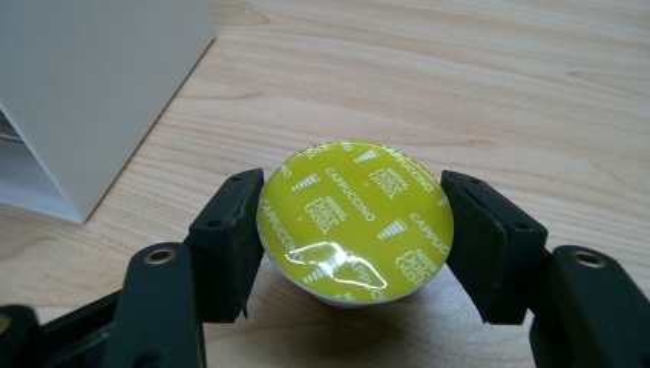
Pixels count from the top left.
Determine the physical width of the yellow-lidded coffee capsule at <354, 220>. Reply in plain English. -> I'd put it at 1.9 in.
